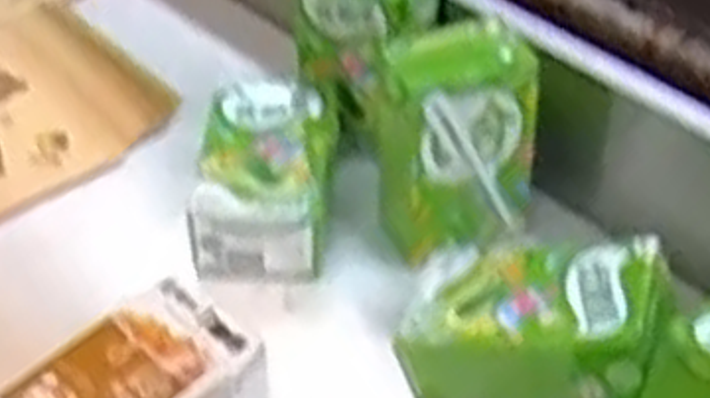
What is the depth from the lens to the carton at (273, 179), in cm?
74.5
